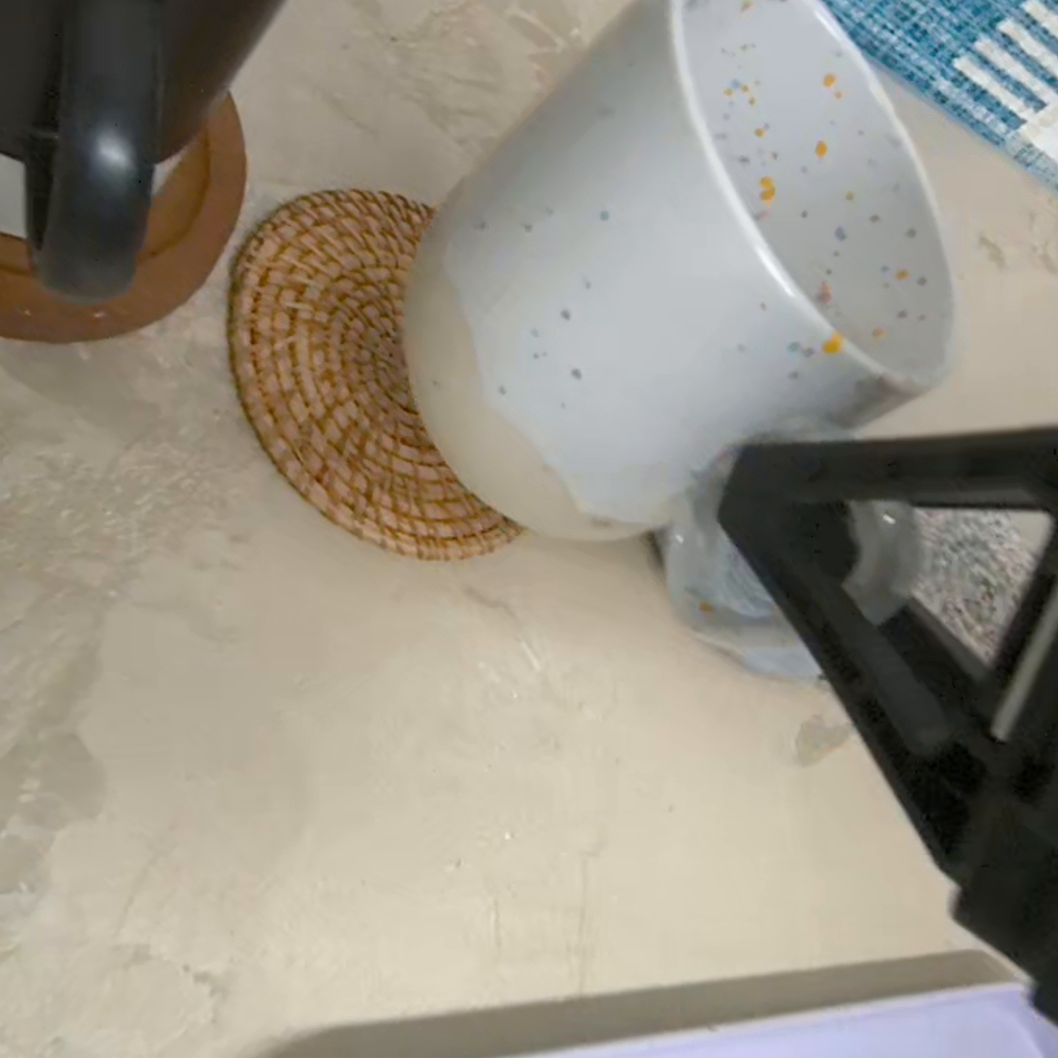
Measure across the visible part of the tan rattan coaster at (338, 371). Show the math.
Physical size ~ 10.1 cm
Edges: (304, 196), (407, 557)
Size in the image = sqrt((407 - 304)**2 + (557 - 196)**2) = 375 px
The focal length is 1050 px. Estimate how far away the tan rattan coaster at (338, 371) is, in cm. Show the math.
Distance = focal length * physical size / size in the image = 1050 * 10.1 / 375 = 28.3 cm
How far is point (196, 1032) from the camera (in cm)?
22.2
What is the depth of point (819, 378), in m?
0.183
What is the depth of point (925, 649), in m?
0.187
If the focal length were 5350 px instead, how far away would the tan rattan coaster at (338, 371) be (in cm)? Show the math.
Distance = focal length * physical size / size in the image = 5350 * 10.1 / 375 = 144.1 cm
